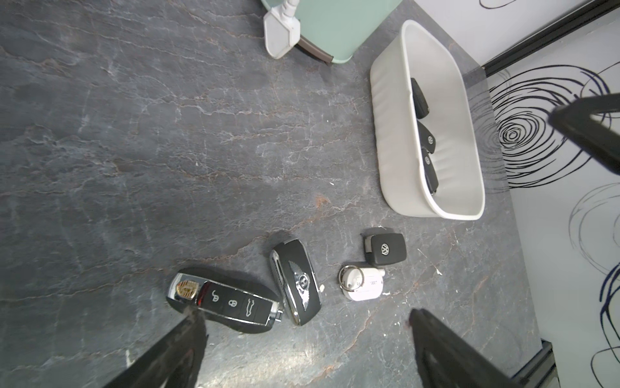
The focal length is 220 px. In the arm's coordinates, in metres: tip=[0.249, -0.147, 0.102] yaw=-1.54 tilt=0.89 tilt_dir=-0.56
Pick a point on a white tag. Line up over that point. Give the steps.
White tag: pixel (363, 285)
Going straight down, the gripper lands at: (248, 292)
Gap right in the picture ≈ 0.124 m
Gap up in the picture ≈ -0.006 m (as if seen from straight overhead; perspective puts the point's pixel above the landing spot)
Picture right, in the arm's axes = (cos(yaw), sin(yaw)) = (cos(-1.54), sin(-1.54)) = (0.031, -1.000)
Picture up, in the arm's axes = (-sin(yaw), cos(yaw)) = (1.000, 0.031)
Move = gap right · picture right + gap up · picture up = 0.124 · (0.031, -1.000) + (-0.006) · (1.000, 0.031) = (-0.002, -0.124) m
Target = tip + move = (0.249, -0.147) + (-0.002, -0.124) = (0.247, -0.271) m
Distance to move = √((-0.002)² + (-0.124)²) = 0.124 m
Lined up before the move (within 0.02 m)? 0.124 ≥ 0.02, so no
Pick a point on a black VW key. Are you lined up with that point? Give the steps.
Black VW key: pixel (385, 251)
Going straight down, the gripper lands at: (248, 292)
Gap right in the picture ≈ 0.159 m
Gap up in the picture ≈ 0.027 m
Picture right, in the arm's axes = (cos(yaw), sin(yaw)) = (cos(-1.54), sin(-1.54)) = (0.031, -1.000)
Picture up, in the arm's axes = (-sin(yaw), cos(yaw)) = (1.000, 0.031)
Move = gap right · picture right + gap up · picture up = 0.159 · (0.031, -1.000) + 0.027 · (1.000, 0.031) = (0.032, -0.158) m
Target = tip + move = (0.249, -0.147) + (0.032, -0.158) = (0.281, -0.305) m
Distance to move = √(0.032² + (-0.158)²) = 0.161 m
Lined up (within 0.02 m)? 0.161 ≥ 0.02, so no
